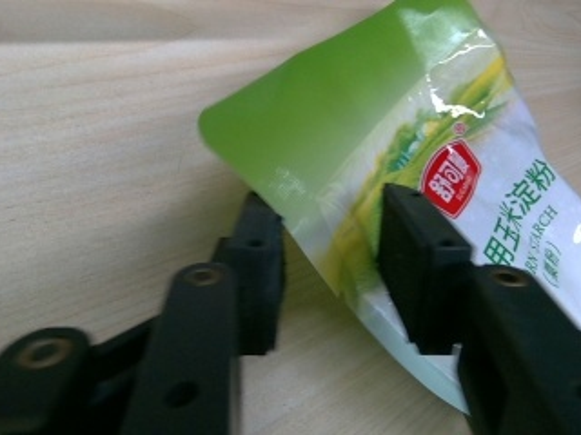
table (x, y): (57, 136)
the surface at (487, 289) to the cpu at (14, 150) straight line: Not in this picture.
